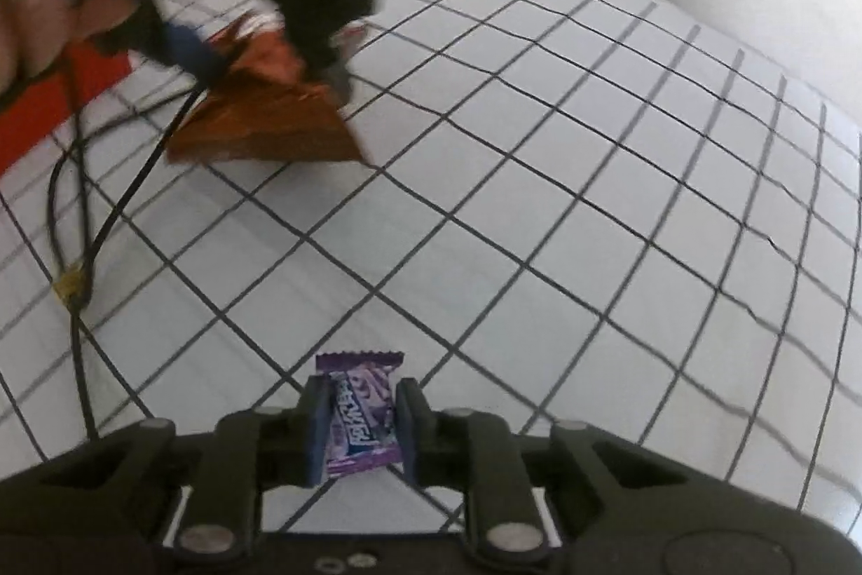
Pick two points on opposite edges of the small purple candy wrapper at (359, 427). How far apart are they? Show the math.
Actual size ≈ 3.1 cm
Edges: (359, 353), (359, 471)
Apparent size = 471 - 353 = 118 px
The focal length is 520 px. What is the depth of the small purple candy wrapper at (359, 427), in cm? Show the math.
Distance = focal length * actual size / apparent size = 520 * 3.1 / 118 = 13.7 cm
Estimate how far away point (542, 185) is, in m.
0.226
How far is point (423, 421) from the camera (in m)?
0.101
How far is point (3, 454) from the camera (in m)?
0.170
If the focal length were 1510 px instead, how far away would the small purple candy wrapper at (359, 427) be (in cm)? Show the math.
Distance = focal length * actual size / apparent size = 1510 * 3.1 / 118 = 39.7 cm
